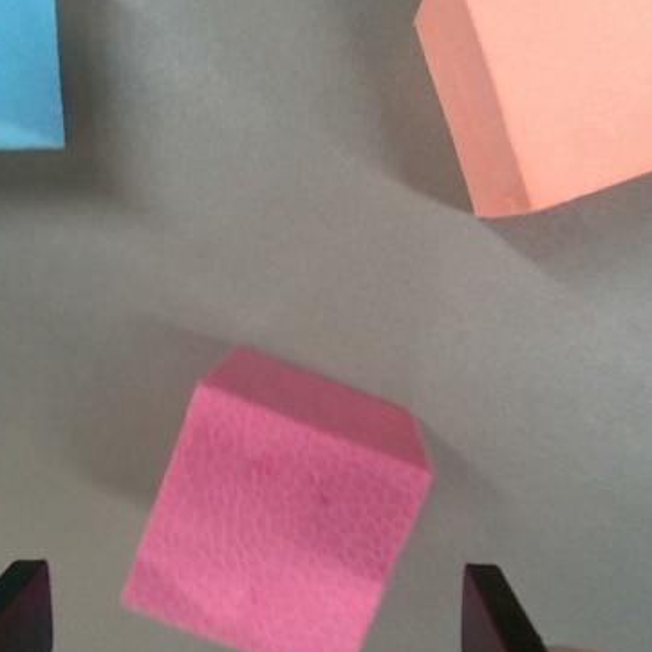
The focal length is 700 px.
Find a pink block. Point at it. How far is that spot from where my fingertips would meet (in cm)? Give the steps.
Where the fingertips would meet: at (256, 602), depth ≈ 16.4 cm
Pink block: at (291, 493), depth ≈ 16.5 cm
Ahead = object depth - fingertip depth = 16.5 - 16.4 = 0.1 cm
Right of the fingertips ≈ 0.8 cm
Down from the fingertips ≈ -2.6 cm
Total distance = sqrt(ahead^2 + right^2 + down^2) = sqrt(0.1^2 + 0.8^2 + (-2.6)^2) = 2.7 cm
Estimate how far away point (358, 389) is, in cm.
22.1
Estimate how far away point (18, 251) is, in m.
0.221
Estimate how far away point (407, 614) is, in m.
0.230
